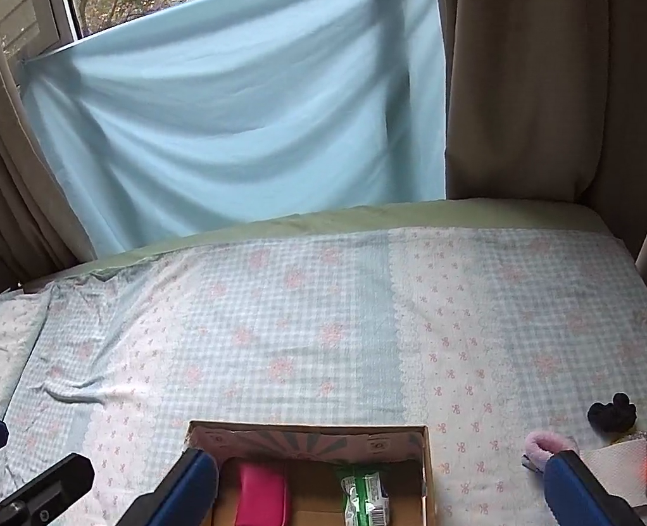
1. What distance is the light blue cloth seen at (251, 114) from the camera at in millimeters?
1030
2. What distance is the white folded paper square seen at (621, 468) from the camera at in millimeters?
350
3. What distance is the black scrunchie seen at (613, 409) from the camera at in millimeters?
402
